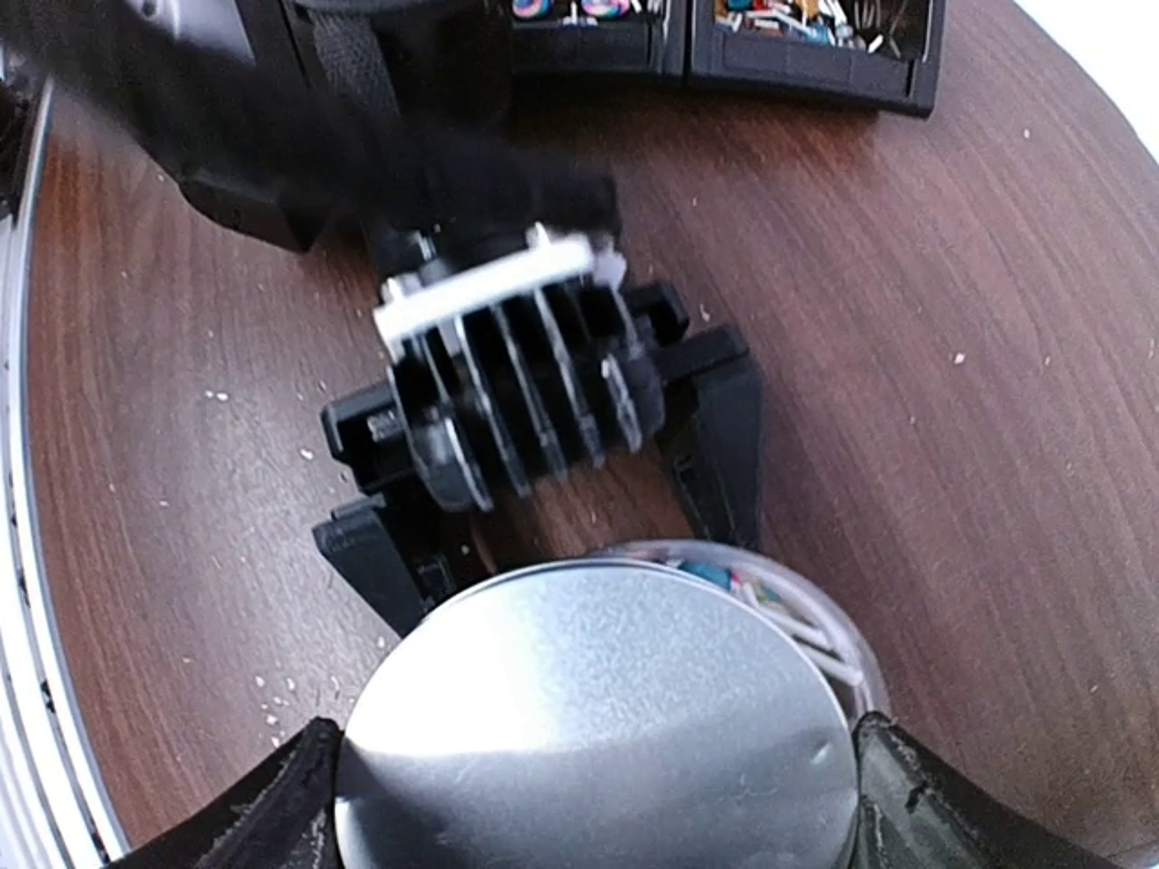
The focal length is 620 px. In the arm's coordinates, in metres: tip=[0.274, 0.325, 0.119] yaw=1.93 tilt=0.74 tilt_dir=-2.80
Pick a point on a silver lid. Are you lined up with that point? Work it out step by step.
Silver lid: pixel (585, 714)
Spot straight below the gripper: (598, 759)
Offset right in the picture ≈ -0.002 m
Offset up in the picture ≈ 0.010 m
Picture right, in the arm's axes = (cos(yaw), sin(yaw)) = (cos(1.93), sin(1.93)) = (-0.352, 0.936)
Picture up, in the arm's axes = (-sin(yaw), cos(yaw)) = (-0.936, -0.352)
Move = offset right × picture right + offset up × picture up = -0.002 × (-0.352, 0.936) + 0.010 × (-0.936, -0.352) = (-0.009, -0.005) m
Target = tip + move = (0.274, 0.325) + (-0.009, -0.005) = (0.265, 0.320) m
Length of the move = √((-0.009)² + (-0.005)²) = 0.010 m
Lined up (within 0.02 m)? 0.010 < 0.02, so yes
